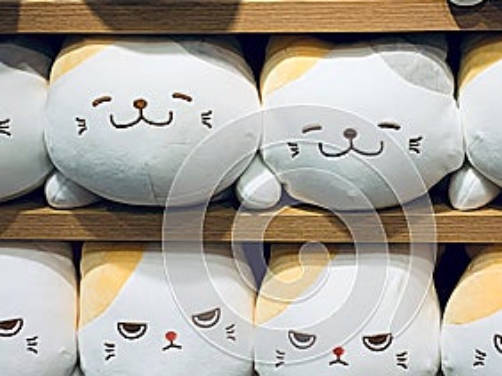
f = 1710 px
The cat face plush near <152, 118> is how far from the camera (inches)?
69.3 inches
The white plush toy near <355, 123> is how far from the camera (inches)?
69.4 inches
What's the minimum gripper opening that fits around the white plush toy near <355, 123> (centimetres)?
23.3 centimetres
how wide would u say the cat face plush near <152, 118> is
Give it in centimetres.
22.1 centimetres
